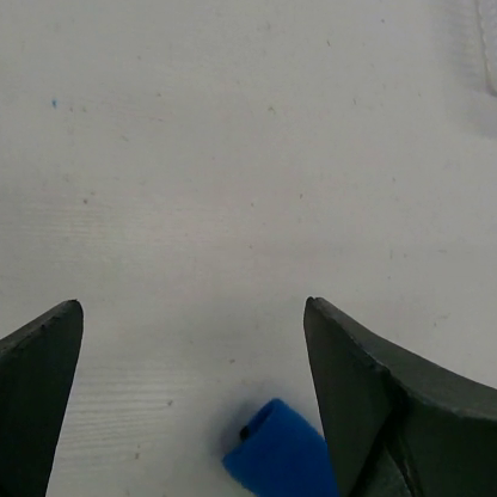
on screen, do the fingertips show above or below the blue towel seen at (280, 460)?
above
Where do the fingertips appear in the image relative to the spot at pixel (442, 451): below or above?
above
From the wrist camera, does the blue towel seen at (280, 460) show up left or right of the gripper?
right
